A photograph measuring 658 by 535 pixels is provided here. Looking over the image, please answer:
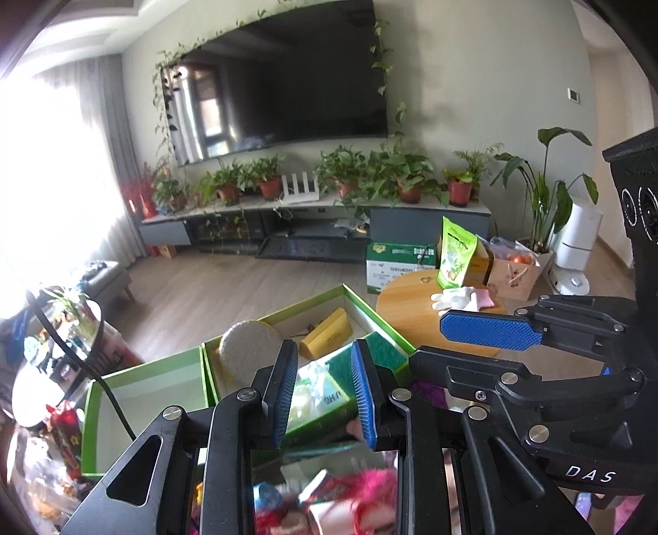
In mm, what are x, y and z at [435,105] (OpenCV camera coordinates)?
(603, -980, 1076)

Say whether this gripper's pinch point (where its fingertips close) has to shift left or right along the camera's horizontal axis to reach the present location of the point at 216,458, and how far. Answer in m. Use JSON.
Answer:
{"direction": "left", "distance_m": 0.028}

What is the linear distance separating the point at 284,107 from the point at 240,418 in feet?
5.30

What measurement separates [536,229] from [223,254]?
7.129 feet

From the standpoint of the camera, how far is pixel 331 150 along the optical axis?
54.73 inches

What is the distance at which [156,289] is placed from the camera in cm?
162.6

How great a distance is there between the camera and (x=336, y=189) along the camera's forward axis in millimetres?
1373

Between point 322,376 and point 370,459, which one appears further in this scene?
point 322,376

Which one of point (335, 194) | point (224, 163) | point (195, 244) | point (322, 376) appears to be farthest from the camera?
point (195, 244)

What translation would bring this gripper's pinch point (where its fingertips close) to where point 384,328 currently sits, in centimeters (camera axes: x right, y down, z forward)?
(8.8, 3.7, 24.9)

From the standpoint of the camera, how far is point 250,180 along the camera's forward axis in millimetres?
1462

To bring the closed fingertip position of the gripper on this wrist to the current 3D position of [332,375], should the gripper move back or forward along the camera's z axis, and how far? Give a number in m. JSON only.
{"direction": "forward", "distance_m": 0.183}

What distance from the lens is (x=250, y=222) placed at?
1587 mm

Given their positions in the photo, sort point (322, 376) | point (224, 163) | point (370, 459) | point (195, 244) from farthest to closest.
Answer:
point (195, 244) > point (224, 163) > point (322, 376) > point (370, 459)

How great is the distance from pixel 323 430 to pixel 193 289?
158.2 cm

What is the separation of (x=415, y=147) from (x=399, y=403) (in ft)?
4.97

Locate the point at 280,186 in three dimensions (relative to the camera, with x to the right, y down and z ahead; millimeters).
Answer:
(-293, -587, 1482)

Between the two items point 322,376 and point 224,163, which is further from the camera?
point 224,163

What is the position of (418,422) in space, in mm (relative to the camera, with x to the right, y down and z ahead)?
(27, 42, 63)

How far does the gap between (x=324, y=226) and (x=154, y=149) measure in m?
1.72

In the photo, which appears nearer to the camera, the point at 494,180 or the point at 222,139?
the point at 494,180

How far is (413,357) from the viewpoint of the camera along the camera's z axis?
0.344 ft

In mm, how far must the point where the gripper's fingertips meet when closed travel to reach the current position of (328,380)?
197

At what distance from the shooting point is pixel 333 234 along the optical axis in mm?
1519

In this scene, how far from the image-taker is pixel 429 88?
102.0cm

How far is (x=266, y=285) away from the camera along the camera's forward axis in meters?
1.51

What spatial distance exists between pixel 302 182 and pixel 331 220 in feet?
1.06
